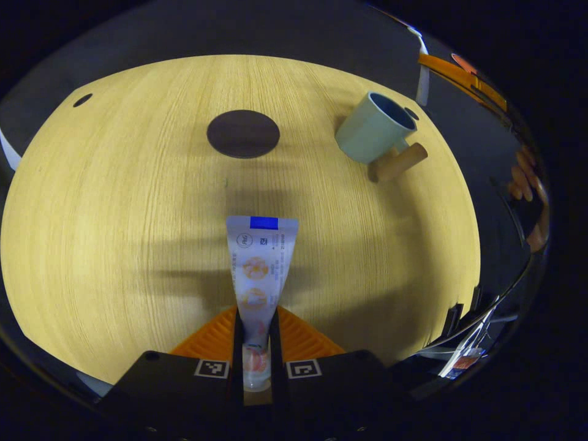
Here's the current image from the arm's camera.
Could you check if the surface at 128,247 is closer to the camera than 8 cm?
no
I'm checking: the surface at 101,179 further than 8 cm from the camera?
yes
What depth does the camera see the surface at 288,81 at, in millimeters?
About 308 mm from the camera.
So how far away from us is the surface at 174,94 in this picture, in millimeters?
237 mm.
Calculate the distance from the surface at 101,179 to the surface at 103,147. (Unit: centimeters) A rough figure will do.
That's roughly 8 cm.
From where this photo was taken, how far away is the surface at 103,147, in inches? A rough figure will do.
7 in, roughly.
